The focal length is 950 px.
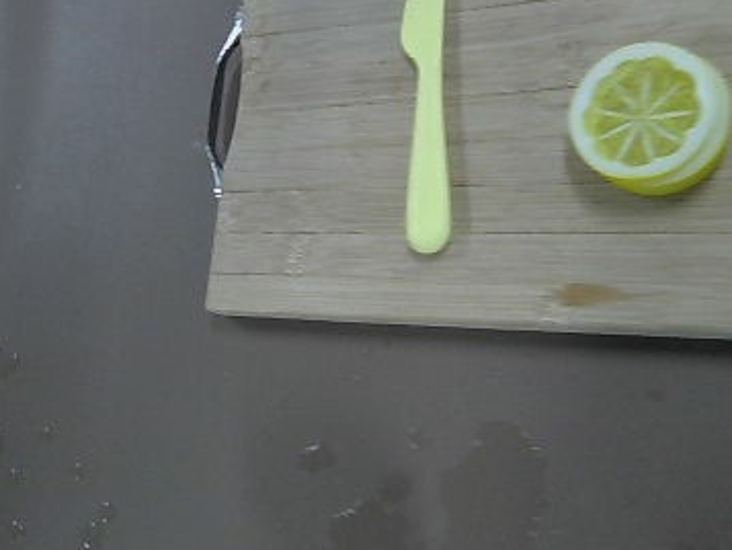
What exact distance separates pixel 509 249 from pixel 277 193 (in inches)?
5.04

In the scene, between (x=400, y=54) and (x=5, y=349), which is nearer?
(x=400, y=54)

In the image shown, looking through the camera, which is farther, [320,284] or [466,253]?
[320,284]

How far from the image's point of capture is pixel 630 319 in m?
0.41

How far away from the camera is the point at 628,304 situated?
409 mm

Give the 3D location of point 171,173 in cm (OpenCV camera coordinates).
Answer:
(-11.4, -5.9, 54.6)

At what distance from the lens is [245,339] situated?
50.5 cm

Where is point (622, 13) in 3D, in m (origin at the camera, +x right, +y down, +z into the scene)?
(0.115, -0.118, 0.431)

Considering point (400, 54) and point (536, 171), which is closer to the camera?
point (536, 171)

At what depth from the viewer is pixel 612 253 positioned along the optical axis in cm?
41.5

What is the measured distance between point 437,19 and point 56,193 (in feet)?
0.88

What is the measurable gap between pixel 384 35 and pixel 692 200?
0.565 feet

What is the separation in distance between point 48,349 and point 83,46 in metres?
0.20

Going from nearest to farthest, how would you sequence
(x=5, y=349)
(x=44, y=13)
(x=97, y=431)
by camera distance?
(x=97, y=431), (x=5, y=349), (x=44, y=13)

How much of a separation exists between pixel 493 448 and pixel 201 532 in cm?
16.3

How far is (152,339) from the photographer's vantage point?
53.0 centimetres

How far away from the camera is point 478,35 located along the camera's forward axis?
0.46 metres

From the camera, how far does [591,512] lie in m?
0.42

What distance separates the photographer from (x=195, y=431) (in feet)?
1.67

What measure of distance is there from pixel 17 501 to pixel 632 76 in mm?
411

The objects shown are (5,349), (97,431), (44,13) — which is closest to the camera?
(97,431)

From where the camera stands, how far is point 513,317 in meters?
0.43

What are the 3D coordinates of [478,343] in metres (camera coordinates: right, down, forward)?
(0.052, 0.032, 0.451)
